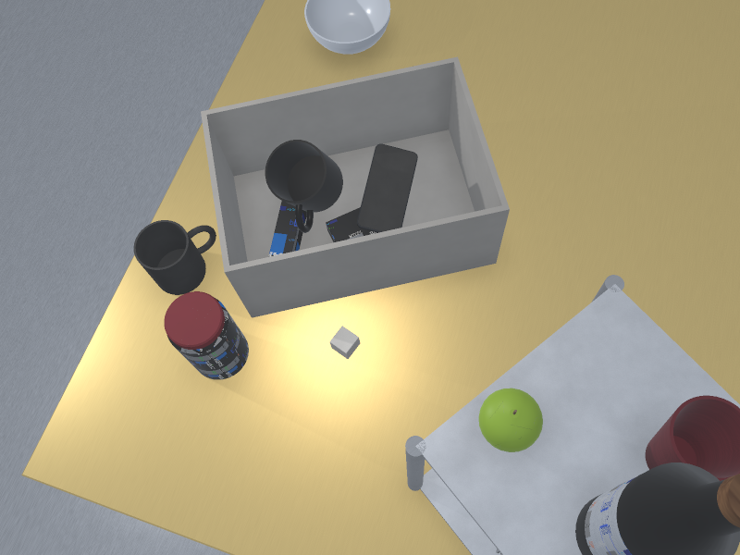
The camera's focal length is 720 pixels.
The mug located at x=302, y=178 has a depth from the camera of one hundred nine centimetres.
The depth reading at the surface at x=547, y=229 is one hundred eleven centimetres.
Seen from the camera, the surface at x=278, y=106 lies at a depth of one hundred four centimetres.
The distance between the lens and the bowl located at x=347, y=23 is one hundred twenty-nine centimetres.
